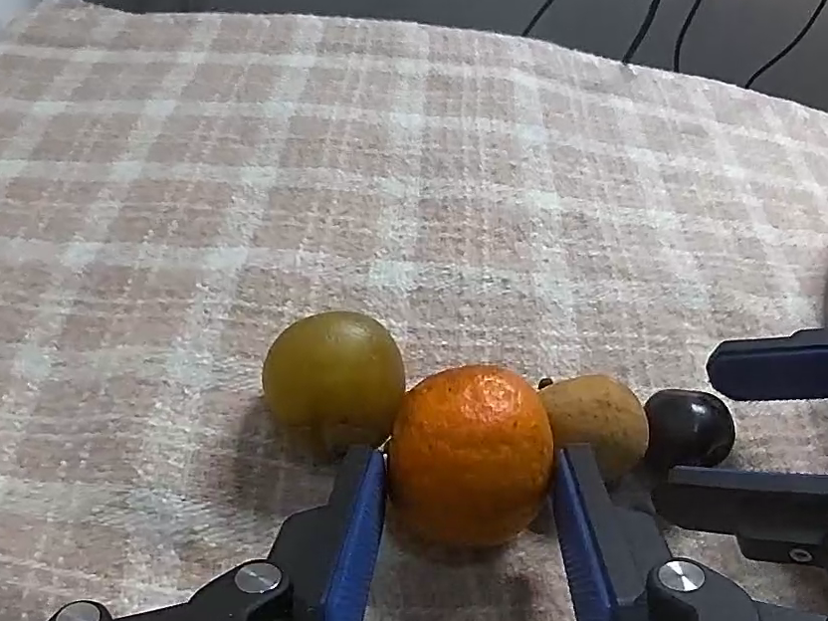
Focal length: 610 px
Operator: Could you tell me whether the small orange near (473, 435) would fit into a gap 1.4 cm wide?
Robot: no
